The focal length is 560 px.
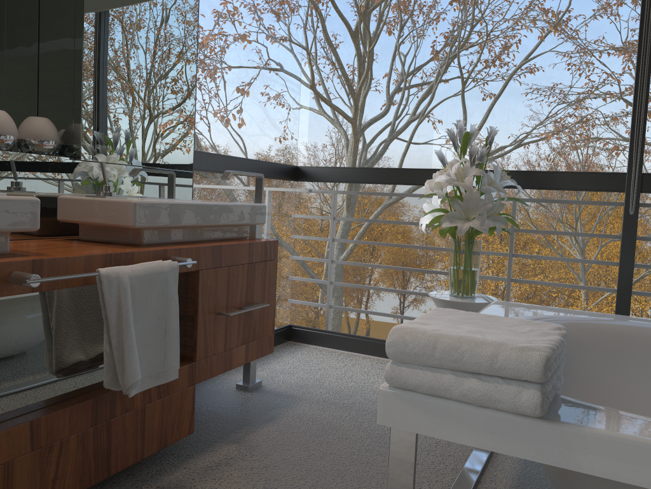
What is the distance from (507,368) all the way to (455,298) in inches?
57.9

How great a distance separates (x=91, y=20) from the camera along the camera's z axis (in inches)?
78.4

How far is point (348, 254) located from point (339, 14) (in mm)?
6547

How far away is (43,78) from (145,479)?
1.45 metres

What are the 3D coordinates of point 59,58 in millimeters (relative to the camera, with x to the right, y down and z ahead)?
(-955, -647, 2024)

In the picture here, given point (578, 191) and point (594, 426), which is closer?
point (594, 426)

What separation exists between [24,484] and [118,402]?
1.04ft

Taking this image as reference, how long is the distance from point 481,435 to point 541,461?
4.4 inches

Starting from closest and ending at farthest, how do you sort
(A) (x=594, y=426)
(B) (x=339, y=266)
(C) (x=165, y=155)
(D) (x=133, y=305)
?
(A) (x=594, y=426) < (D) (x=133, y=305) < (C) (x=165, y=155) < (B) (x=339, y=266)

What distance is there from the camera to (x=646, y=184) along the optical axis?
8.55 feet

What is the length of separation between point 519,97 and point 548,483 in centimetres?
356

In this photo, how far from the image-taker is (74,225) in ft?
6.59

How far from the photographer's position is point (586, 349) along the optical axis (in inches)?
77.6

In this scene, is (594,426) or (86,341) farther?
(86,341)

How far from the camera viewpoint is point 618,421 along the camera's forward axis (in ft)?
3.42

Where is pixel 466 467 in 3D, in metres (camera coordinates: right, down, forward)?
(0.47, 0.76, 1.88)

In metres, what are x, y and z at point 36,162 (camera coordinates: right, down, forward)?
(-0.95, -0.25, 1.86)

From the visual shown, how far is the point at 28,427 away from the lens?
139 cm

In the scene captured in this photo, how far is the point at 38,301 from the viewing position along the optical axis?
144 centimetres

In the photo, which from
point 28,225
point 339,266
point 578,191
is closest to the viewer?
point 28,225

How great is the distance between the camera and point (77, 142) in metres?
2.00

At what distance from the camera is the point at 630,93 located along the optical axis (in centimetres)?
1164

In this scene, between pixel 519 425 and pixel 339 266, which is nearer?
pixel 519 425
